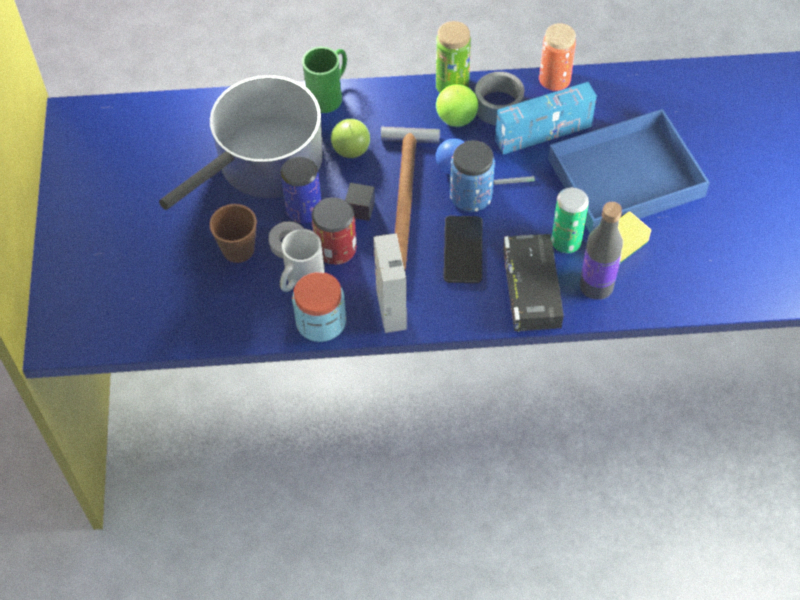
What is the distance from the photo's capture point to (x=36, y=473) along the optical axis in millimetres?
2945

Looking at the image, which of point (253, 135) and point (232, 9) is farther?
point (232, 9)

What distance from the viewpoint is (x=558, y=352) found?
10.136ft

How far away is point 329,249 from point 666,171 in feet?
2.153

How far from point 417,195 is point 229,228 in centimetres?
35.3

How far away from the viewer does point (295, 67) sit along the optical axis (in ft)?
11.677

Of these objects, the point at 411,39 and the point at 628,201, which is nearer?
the point at 628,201

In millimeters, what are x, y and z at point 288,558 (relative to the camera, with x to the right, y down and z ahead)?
(-237, 549, 2834)

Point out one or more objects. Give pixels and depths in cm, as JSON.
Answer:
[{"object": "cube", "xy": [361, 200], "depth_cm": 241.9}, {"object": "bottle", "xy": [602, 255], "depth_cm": 223.8}]

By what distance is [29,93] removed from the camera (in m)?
2.476

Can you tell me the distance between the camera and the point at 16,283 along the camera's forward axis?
229.4 centimetres

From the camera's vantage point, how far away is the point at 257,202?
2.476 metres

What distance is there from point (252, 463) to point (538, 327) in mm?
907

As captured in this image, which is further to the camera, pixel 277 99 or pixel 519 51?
pixel 519 51

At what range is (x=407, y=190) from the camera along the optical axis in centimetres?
245.6

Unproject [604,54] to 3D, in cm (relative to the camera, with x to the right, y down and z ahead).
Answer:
(54.7, -65.6, 356.9)

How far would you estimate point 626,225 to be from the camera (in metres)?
2.391

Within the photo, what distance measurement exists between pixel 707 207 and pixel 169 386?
4.264 feet
